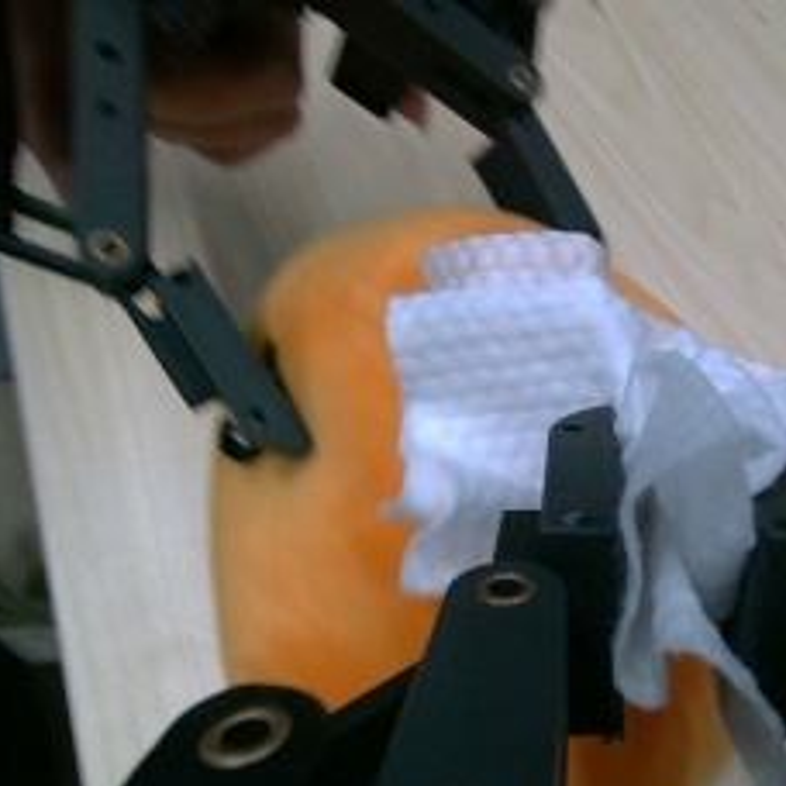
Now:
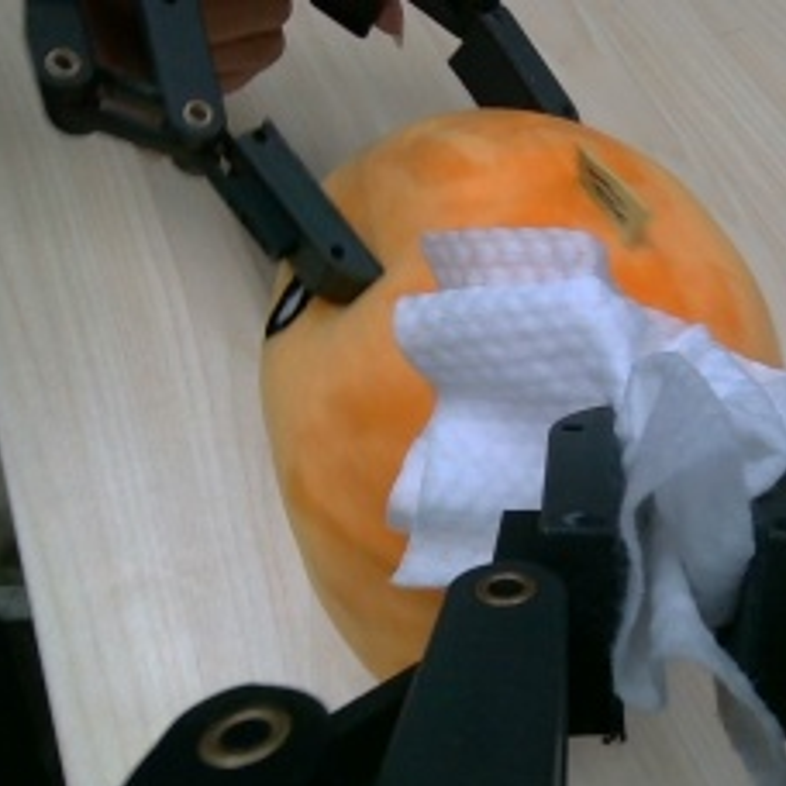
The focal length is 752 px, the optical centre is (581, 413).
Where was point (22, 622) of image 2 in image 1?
[49, 668]
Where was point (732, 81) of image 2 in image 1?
[783, 125]
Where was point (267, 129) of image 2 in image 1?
moved
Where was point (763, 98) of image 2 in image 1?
out of view
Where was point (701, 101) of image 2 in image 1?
[752, 146]
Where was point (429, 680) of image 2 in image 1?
on the gripper
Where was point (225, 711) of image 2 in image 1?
on the gripper
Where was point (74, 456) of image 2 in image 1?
[112, 507]
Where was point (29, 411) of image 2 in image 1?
[67, 457]
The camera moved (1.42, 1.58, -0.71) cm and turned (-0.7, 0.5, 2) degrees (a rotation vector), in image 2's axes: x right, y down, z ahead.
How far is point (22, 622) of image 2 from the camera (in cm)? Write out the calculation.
In image 1: (49, 668)
Lens distortion: small
Without the rotation = (49, 668) rotated by (0.7, -0.5, -2) degrees = (50, 678)
Parallax in y = 678 − 622 = 56 px
Pixels from centre = 678 − 413 = 265 px
Depth = (focal length × move down − pixels from centre × move ahead) ÷ parallax = (752 × 1.58 − 265 × (-0.71)) ÷ 56 = (1188.16 − (-188.15)) ÷ 56 = 1376.31 ÷ 56 = 24.6 cm
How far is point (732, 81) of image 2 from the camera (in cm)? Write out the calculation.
In image 1: (783, 125)
Lens distortion: small
Without the rotation = (783, 125) rotated by (0.7, -0.5, -2) degrees = (767, 108)
Parallax in x = 767 − 732 = 35 px
Pixels from centre = 767 − 581 = 186 px
Depth = (focal length × move right − pixels from centre × move ahead) ÷ parallax = (752 × 1.42 − 186 × (-0.71)) ÷ 35 = (1067.84 − (-132.06)) ÷ 35 = 1199.9 ÷ 35 = 34.3 cm
